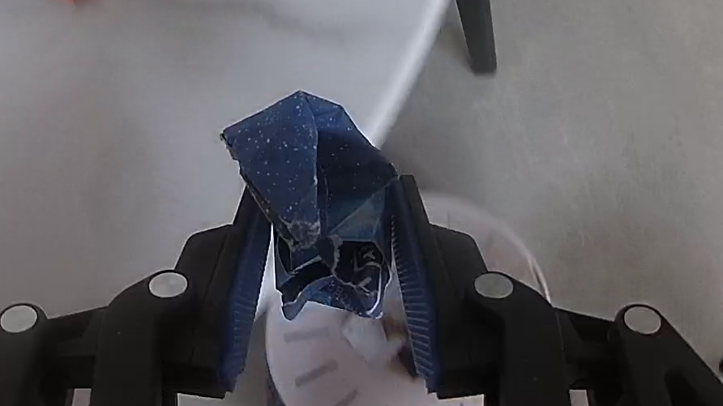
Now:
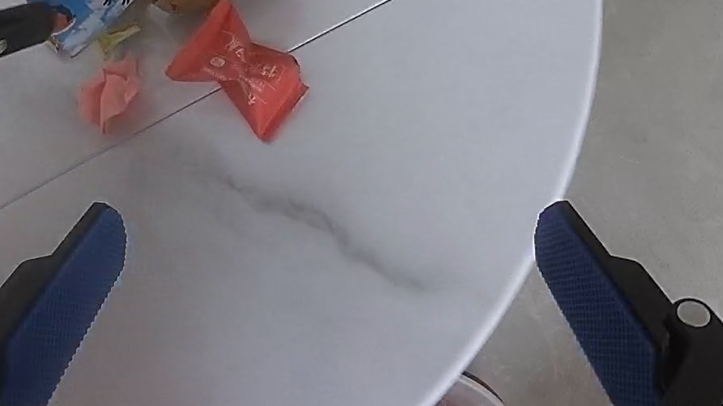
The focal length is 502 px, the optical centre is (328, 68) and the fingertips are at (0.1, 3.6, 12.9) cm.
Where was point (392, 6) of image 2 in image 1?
out of view
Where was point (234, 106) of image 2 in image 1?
out of view
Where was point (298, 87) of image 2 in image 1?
out of view
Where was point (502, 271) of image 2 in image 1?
[415, 6]
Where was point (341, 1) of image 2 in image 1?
out of view
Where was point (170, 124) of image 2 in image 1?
out of view
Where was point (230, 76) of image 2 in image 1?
out of view
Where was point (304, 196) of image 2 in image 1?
out of view
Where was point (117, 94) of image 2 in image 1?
out of view
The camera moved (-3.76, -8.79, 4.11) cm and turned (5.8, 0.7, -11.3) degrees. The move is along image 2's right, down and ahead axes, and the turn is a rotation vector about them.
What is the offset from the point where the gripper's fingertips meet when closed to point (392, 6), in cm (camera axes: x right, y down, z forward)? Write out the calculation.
In image 1: out of view, so can't triangulate
Depth by eye ≈ 30.0 cm
Right of the camera = (x − centre x) × depth / focal length = (392 − 328) × 30.0 / 502 = 3.8 cm
Down from the camera = (y − centre y) × depth / focal length = (6 − 68) × 30.0 / 502 = -3.7 cm
Offset = (right, down, depth) − fingertips = (3.8, -3.7, 30.0) − (0.1, 3.6, 12.9) = (3.7, -7.3, 17.1) cm
Would closing now pinch that exact spot? no
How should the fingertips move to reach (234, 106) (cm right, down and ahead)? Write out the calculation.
In image 1: out of view, so can't triangulate
Depth by eye ≈ 28.0 cm
Right of the camera = (x − centre x) × depth / focal length = (234 − 328) × 28.0 / 502 = -5.2 cm
Down from the camera = (y − centre y) × depth / focal length = (106 − 68) × 28.0 / 502 = 2.1 cm
Offset = (right, down, depth) − fingertips = (-5.2, 2.1, 28.0) − (0.1, 3.6, 12.9) = (-5.3, -1.5, 15.1) cm
Would closing now pinch that exact spot? no
